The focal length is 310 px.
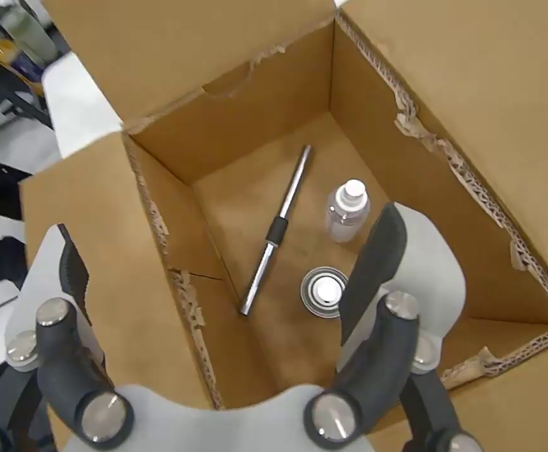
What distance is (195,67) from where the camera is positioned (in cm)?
26.8

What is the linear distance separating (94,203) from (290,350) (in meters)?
0.257

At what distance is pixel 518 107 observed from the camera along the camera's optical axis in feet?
0.704

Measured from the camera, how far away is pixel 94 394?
0.198 feet

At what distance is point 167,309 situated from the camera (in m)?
0.231

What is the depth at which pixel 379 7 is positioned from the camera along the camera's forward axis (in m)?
0.252

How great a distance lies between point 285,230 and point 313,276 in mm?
63

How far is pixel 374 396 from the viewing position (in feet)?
0.222

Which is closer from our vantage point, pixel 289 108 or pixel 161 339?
pixel 161 339

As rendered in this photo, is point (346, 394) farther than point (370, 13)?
No

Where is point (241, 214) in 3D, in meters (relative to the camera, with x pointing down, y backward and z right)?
(-0.012, -0.400, -0.044)

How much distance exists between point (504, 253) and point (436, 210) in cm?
6.1

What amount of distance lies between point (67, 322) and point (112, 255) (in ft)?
0.619

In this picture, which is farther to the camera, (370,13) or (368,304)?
(370,13)

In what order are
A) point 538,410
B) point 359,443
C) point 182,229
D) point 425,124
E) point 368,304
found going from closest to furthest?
point 359,443 < point 368,304 < point 538,410 < point 425,124 < point 182,229

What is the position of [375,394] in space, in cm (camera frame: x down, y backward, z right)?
(3.4, -6.8, 2.0)

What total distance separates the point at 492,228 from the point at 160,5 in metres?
0.305

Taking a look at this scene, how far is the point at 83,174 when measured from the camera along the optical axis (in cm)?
26.5

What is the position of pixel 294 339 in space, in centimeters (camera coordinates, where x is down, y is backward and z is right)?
(12.7, -36.3, 2.0)

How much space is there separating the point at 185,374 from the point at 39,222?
18.6 cm

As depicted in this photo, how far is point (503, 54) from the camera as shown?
21.9 centimetres

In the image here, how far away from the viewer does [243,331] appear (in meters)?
0.344

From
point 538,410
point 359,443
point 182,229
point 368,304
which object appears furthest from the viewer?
point 182,229
